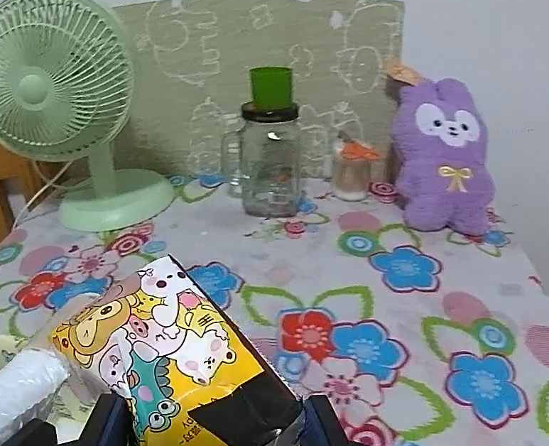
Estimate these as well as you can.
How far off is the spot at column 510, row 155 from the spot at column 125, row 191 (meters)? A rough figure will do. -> 0.60 m.
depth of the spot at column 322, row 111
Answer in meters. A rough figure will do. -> 0.65 m.
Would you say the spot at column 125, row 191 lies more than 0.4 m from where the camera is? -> Yes.
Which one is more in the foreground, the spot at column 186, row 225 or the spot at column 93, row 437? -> The spot at column 93, row 437.
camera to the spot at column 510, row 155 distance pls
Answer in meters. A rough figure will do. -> 0.64 m.
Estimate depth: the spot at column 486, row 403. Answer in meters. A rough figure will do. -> 0.31 m.
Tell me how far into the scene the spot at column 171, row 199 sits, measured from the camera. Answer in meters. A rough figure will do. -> 0.62 m.
